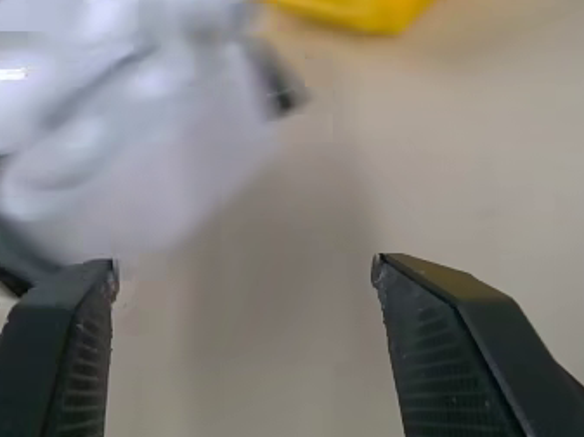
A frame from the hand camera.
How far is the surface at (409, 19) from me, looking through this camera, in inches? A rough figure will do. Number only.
14

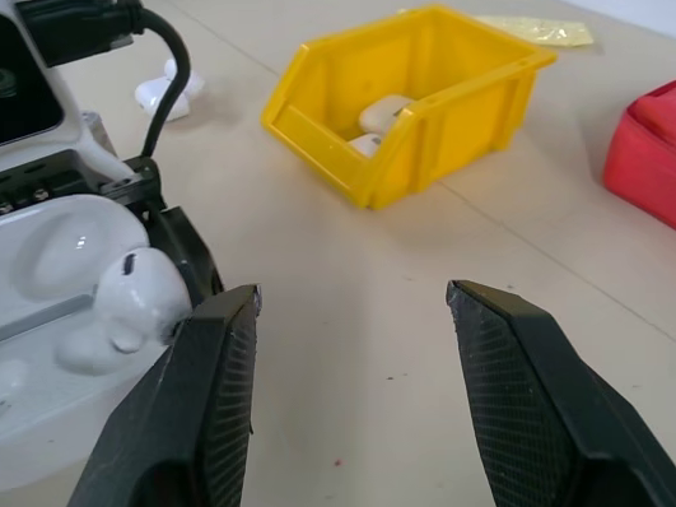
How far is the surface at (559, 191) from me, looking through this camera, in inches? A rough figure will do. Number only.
15

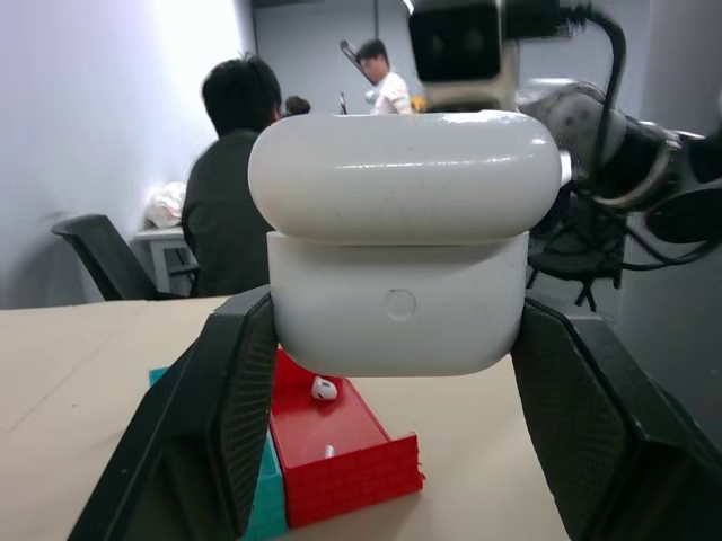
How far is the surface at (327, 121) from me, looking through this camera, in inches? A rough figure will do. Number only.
3

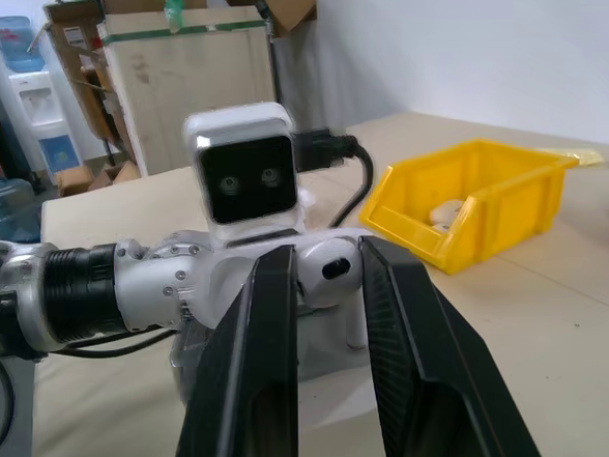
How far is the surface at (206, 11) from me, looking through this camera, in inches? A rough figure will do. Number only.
41

